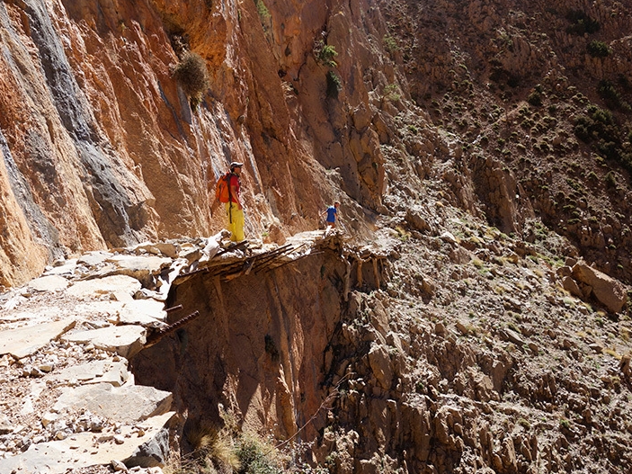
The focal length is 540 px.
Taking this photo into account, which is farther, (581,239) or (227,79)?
(581,239)

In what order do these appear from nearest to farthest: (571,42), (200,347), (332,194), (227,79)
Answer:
(200,347) < (227,79) < (332,194) < (571,42)

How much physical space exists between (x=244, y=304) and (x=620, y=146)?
87.3ft

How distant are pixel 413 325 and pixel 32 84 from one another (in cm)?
1222

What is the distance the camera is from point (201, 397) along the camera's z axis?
8675 mm

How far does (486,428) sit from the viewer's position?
1461cm

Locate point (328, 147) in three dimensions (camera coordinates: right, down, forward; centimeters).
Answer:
(49, -349, 2109)

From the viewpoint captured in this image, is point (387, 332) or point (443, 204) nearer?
point (387, 332)

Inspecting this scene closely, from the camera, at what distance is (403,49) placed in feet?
104

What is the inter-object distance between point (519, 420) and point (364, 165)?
1088cm

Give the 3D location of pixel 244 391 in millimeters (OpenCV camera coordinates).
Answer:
(-1331, 2860, 10011)

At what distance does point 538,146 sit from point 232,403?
24842mm

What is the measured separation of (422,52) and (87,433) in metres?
31.8

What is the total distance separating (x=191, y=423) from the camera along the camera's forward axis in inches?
321

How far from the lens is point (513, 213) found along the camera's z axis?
85.7 feet

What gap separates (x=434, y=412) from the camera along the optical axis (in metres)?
14.4

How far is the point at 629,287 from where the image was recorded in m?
25.2

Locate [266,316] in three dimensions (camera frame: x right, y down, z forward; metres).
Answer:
(-1.07, 1.72, 11.74)

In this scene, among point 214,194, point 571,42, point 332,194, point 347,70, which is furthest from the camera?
point 571,42

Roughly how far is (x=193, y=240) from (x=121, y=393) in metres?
4.51

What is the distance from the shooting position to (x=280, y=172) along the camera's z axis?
16922 millimetres

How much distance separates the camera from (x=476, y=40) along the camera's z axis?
33442 mm

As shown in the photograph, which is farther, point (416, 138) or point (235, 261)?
point (416, 138)
